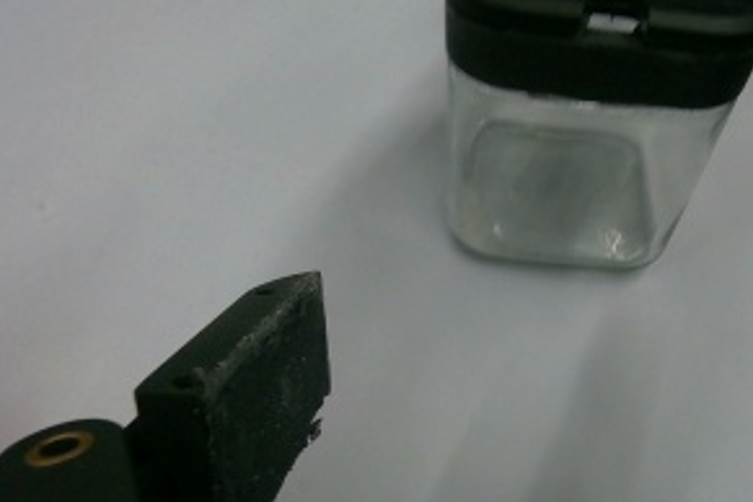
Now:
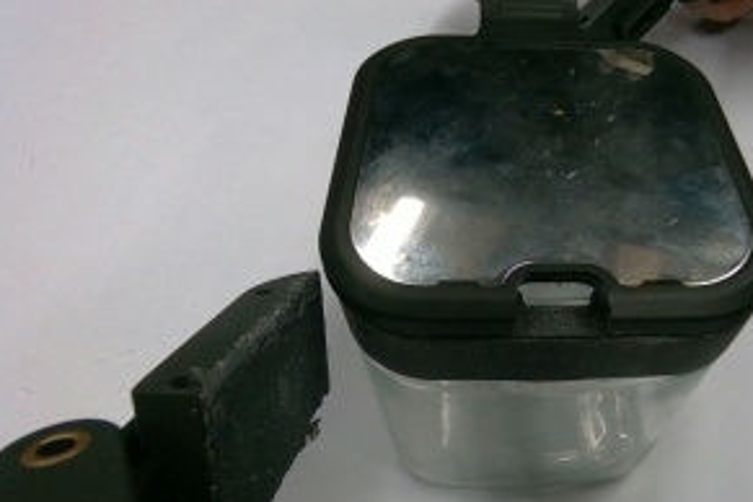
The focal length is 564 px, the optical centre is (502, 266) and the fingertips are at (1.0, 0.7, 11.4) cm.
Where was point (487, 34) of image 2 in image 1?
out of view
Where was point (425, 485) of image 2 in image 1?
[463, 251]
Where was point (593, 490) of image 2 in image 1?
[613, 280]
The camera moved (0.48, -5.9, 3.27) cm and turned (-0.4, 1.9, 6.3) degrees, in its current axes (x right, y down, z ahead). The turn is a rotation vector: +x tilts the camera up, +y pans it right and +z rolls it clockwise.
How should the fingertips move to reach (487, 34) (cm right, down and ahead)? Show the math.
Match in image 1: out of view, so can't triangulate
Depth ≈ 12.5 cm
Right of the camera = (x − centre x) × depth / focal length = (487 − 502) × 12.5 / 564 = -0.3 cm
Down from the camera = (y − centre y) × depth / focal length = (34 − 266) × 12.5 / 564 = -5.1 cm
From the fingertips = (right, down, depth) − fingertips = (-0.3, -5.1, 12.5) − (1.0, 0.7, 11.4) = (-1.3, -5.8, 1.1) cm
Would closing now pinch that exact spot? no
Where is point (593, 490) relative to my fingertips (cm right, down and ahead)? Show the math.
Match in image 1: (613, 280)
Lens distortion: small
Corrected for the turn = (613, 280) rotated by (0.4, -1.9, -6.3) degrees = (594, 265)
Parallax in y = 265 − 490 = -225 px
Pixels from centre = 265 − 266 = -1 px
Depth = (focal length × move down − pixels from centre × move ahead) / parallax = (564 × (-5.9) − (-1) × 3.27) / (-225) = (-3327.6 − (-3.27)) / (-225) = -3324.33 / (-225) = 14.8 cm
Right of the camera = (x − centre x) × depth / focal length = (593 − 502) × 14.8 / 564 = 2.4 cm
Down from the camera = (y − centre y) × depth / focal length = (490 − 266) × 14.8 / 564 = 5.9 cm
From the fingertips = (right, down, depth) − fingertips = (2.4, 5.9, 14.8) − (1.0, 0.7, 11.4) = (1.4, 5.2, 3.4) cm
Would closing now pinch that exact spot? no
